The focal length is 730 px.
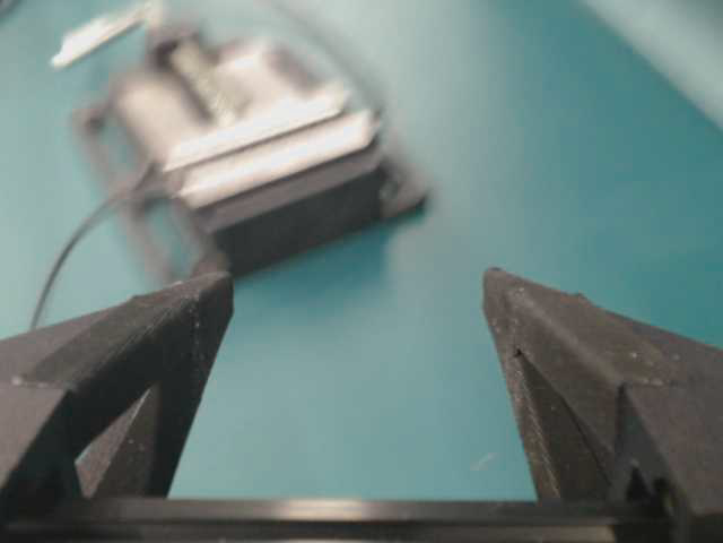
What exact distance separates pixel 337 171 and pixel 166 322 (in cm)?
27.9

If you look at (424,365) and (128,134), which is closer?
(424,365)

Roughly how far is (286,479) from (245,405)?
46 millimetres

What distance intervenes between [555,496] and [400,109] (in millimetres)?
424

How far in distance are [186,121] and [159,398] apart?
0.365 meters

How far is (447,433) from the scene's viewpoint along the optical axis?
1.097ft

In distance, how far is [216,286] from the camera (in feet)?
0.476

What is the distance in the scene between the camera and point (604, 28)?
0.574m

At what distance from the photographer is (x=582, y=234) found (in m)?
0.415

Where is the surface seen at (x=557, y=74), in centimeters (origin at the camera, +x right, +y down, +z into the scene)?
(14.5, -15.1, 53.3)

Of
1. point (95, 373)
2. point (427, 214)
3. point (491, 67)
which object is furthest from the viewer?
point (491, 67)

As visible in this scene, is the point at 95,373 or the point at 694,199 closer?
the point at 95,373

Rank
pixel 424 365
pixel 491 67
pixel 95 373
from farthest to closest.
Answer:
pixel 491 67 → pixel 424 365 → pixel 95 373

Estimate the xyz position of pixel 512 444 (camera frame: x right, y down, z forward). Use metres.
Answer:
(0.069, 0.072, 0.328)

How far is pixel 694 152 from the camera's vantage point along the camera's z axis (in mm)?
459

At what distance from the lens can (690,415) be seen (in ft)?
0.269

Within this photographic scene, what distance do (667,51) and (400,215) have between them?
27.1 cm

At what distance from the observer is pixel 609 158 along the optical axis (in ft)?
1.509

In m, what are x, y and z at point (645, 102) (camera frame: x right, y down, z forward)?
(0.196, -0.122, 0.500)

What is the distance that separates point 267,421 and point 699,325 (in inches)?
8.63

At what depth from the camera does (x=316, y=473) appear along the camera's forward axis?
1.063 ft

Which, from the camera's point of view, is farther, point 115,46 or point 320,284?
point 115,46

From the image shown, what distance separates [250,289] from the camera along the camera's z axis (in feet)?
1.325
